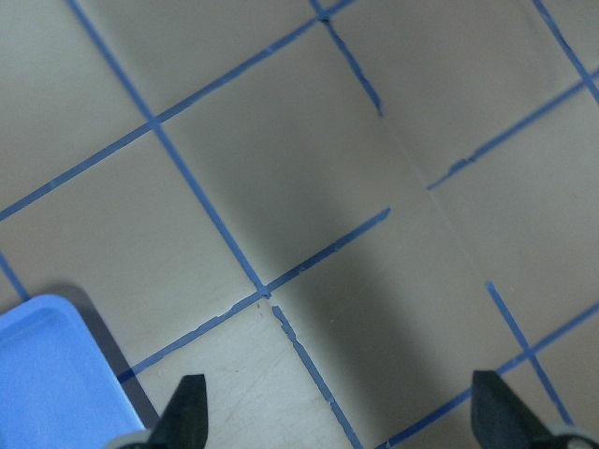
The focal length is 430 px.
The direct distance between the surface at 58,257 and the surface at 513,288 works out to 55.4 centimeters.
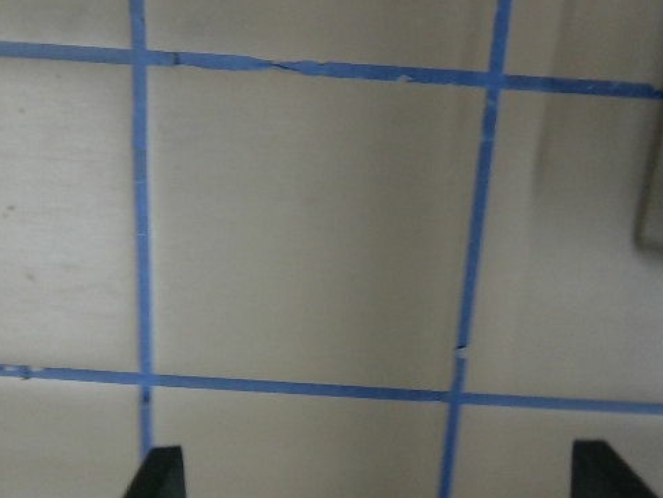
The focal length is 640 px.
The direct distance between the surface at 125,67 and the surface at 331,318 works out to 22.9 centimeters.
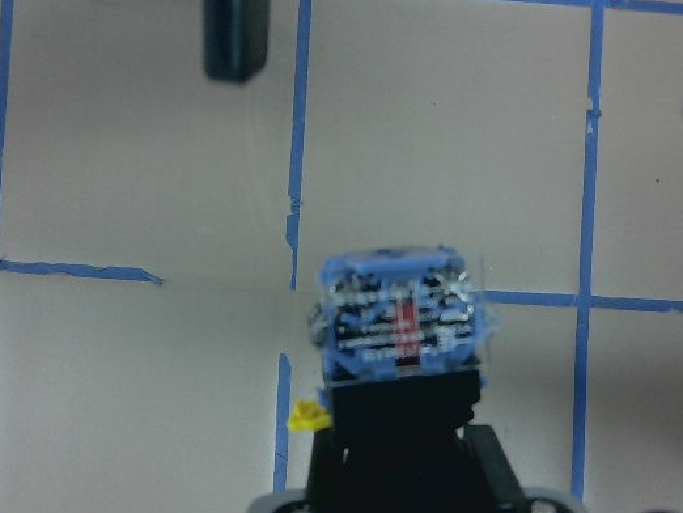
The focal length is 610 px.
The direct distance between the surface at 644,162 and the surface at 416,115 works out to 19.1 centimeters.
